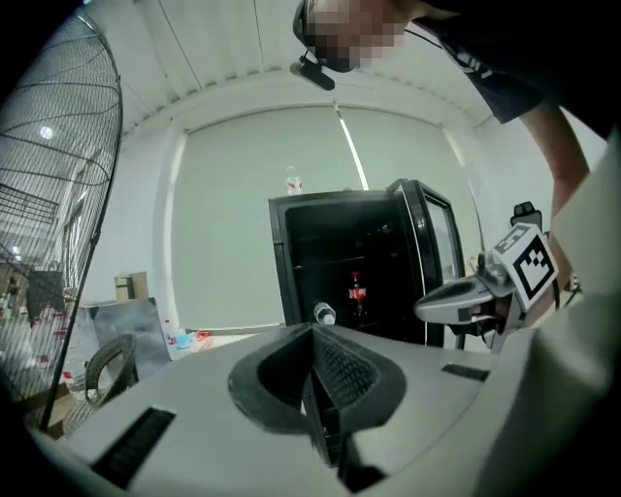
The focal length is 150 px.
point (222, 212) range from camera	44 in
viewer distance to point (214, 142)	48 in
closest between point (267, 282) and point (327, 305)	Point (327, 305)
